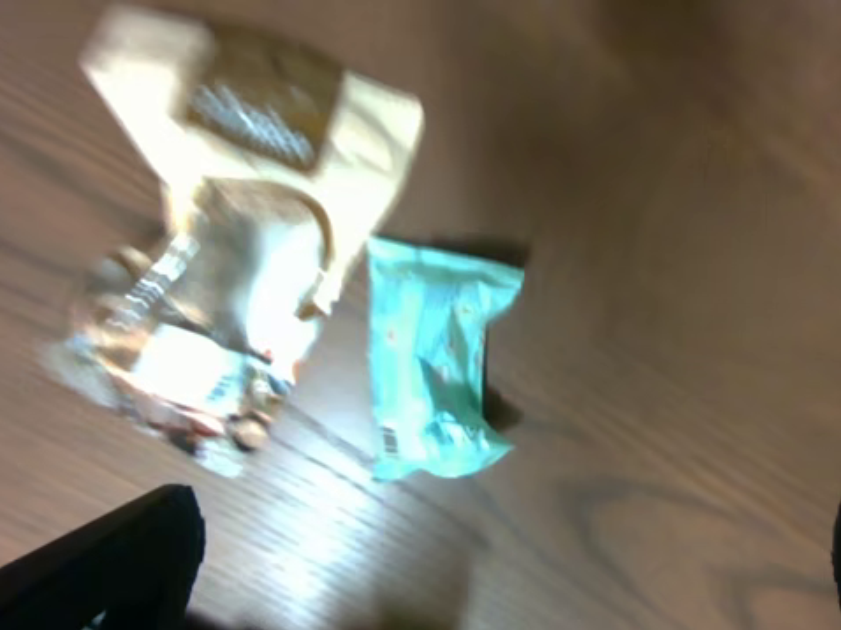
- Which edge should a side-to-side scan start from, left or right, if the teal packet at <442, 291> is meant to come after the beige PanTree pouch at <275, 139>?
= left
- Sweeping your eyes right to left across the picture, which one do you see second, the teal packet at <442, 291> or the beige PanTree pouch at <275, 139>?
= the beige PanTree pouch
